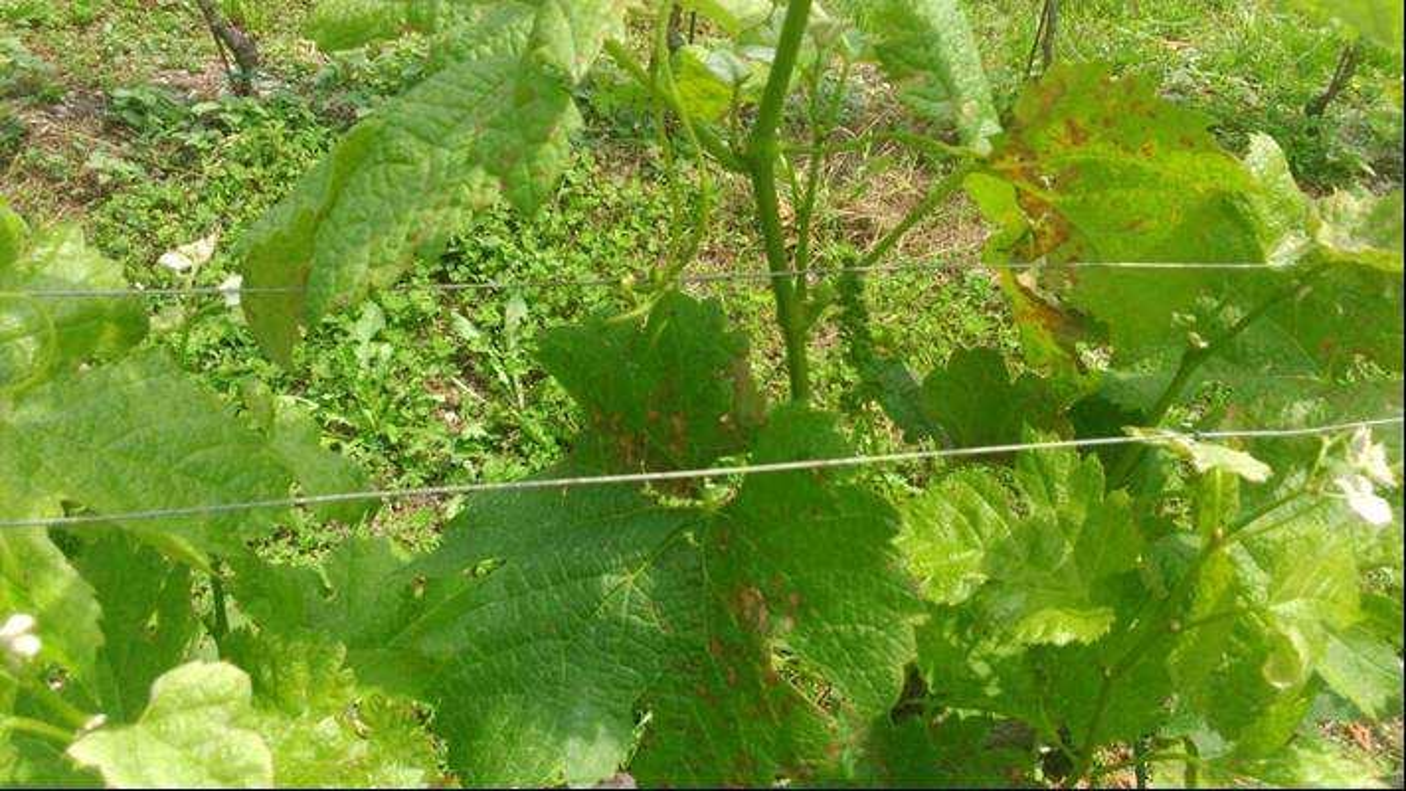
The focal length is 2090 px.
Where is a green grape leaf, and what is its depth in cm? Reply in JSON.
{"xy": [774, 614], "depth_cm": 70.2}
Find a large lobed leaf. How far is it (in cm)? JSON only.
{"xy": [1029, 546], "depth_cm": 71.3}
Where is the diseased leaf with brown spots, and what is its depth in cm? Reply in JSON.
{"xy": [659, 384], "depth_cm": 75.5}
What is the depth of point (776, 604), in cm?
70.3
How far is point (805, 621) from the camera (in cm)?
69.6
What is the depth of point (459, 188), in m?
0.646
